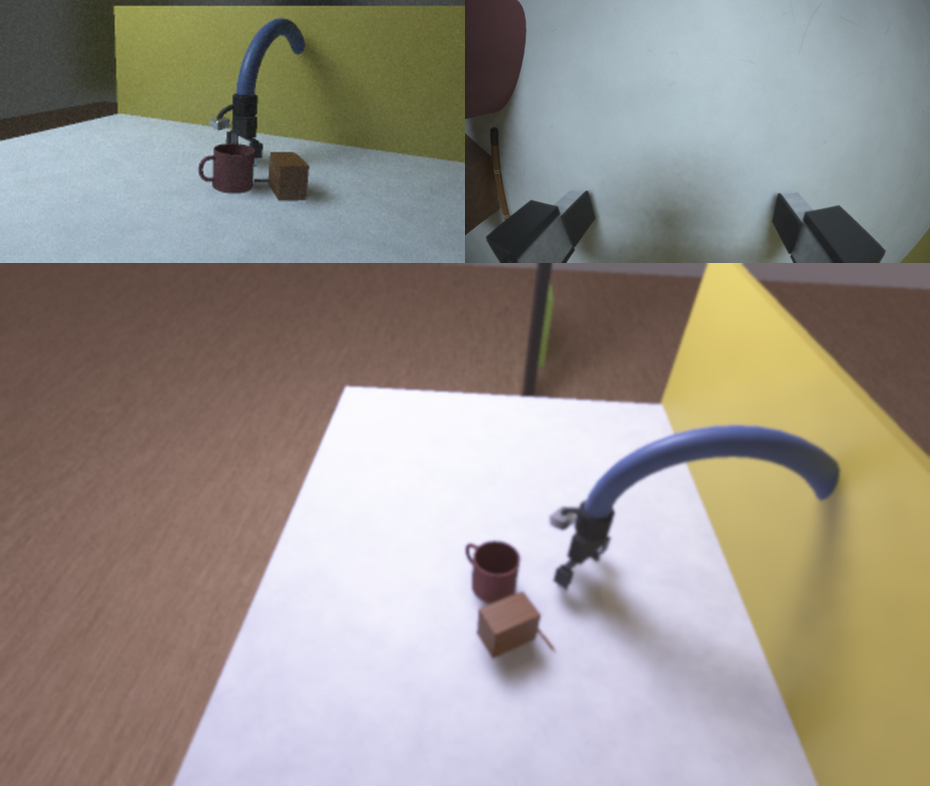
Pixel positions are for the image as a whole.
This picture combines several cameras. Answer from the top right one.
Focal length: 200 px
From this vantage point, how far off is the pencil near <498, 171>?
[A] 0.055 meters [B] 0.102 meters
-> B
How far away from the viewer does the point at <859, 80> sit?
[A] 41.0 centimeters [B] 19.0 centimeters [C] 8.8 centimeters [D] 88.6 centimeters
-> C
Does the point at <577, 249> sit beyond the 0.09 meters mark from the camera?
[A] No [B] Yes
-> B
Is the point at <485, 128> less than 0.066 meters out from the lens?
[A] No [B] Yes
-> A
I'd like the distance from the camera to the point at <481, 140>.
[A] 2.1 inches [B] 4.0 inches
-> B
